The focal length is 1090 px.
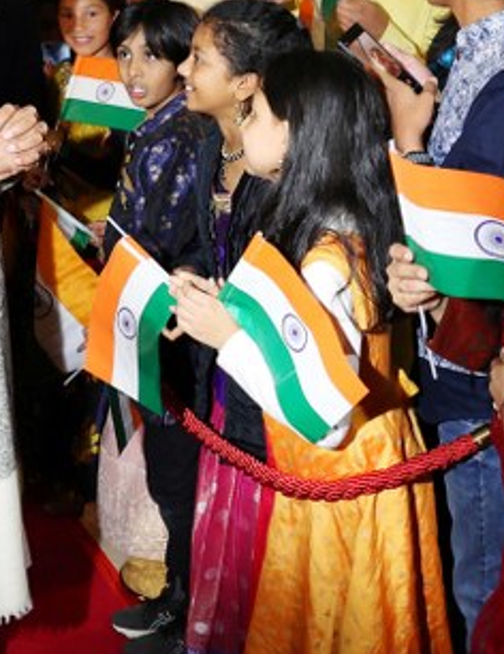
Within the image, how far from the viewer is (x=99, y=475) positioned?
130 inches

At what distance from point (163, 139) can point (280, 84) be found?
73cm

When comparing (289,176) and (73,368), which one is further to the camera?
(73,368)

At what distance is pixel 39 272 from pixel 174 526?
71cm

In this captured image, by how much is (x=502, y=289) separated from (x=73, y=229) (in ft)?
3.77

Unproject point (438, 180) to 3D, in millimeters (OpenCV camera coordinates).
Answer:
(253, -199, 1482)

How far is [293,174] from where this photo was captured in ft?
6.11

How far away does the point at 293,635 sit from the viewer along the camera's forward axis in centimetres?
187

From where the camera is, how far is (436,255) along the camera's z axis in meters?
1.51

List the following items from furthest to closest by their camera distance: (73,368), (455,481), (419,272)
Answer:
1. (73,368)
2. (455,481)
3. (419,272)

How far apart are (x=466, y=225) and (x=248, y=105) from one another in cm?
103

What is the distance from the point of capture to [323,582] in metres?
1.83

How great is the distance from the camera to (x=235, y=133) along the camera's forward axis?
2416mm

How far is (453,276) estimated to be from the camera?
151 cm

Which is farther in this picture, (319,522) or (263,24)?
(263,24)

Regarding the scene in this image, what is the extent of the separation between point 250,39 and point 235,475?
948 mm

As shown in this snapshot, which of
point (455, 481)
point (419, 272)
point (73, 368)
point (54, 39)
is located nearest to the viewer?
point (419, 272)

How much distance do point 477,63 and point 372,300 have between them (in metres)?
0.53

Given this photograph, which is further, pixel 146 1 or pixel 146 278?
pixel 146 1

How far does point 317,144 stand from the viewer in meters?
1.86

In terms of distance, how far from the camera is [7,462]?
6.87 ft

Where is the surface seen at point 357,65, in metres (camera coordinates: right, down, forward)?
(0.19, -0.46, 1.92)

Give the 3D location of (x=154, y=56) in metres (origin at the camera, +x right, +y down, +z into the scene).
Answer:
(-0.25, -0.70, 2.80)
